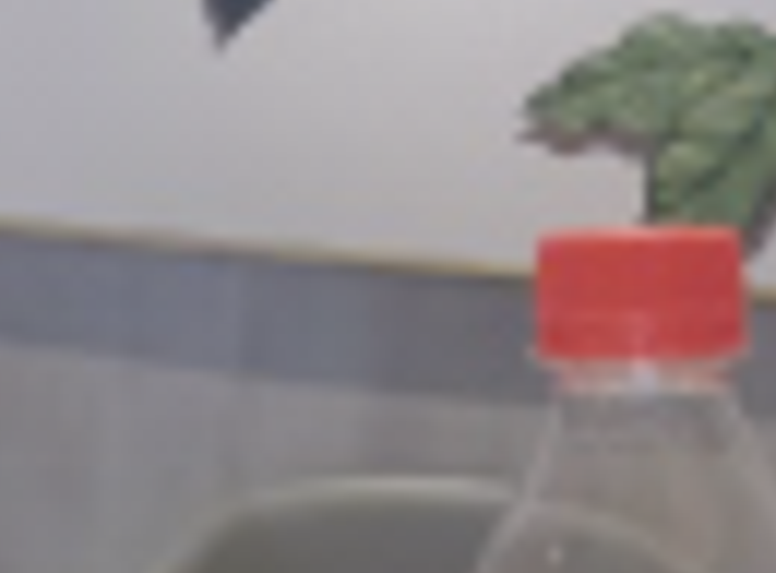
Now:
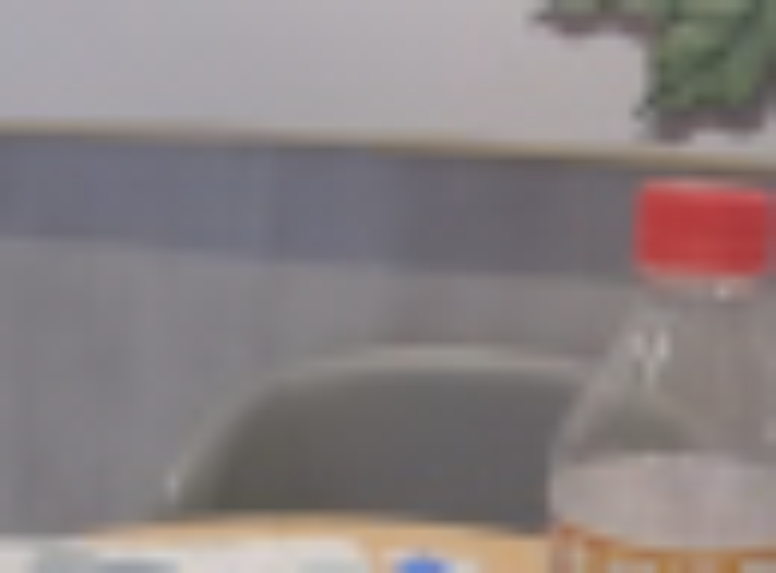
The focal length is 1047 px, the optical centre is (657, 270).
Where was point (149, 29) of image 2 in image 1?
[123, 128]
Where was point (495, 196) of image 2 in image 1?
[480, 318]
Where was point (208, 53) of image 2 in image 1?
[184, 156]
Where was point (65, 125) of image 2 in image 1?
[34, 223]
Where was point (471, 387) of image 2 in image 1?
[451, 519]
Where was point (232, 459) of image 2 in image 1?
out of view
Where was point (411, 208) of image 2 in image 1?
[392, 328]
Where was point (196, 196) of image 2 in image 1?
[167, 306]
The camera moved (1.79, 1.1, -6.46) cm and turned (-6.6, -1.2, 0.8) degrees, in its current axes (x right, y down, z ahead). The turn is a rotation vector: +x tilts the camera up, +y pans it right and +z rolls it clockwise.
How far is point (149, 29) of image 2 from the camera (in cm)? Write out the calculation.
Same point in image 1: (123, 128)
Lens distortion: too large to triangulate
Estimated depth ≈ 129.1 cm
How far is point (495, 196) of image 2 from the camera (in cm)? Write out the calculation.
Same point in image 1: (480, 318)
Lens distortion: small
Corrected for the turn = (480, 318) rotated by (6.6, 1.2, -0.8) degrees = (502, 200)
Shift in x = 502 - 495 = 7 px, too small to triangulate
Estimated depth ≈ 140.4 cm
